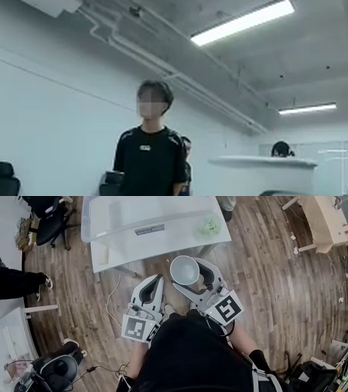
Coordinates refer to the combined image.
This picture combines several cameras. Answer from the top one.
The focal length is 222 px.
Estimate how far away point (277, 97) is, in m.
5.591
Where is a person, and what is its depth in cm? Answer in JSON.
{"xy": [151, 165], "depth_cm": 134.7}
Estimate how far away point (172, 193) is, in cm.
141.4
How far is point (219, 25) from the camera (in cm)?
227.3
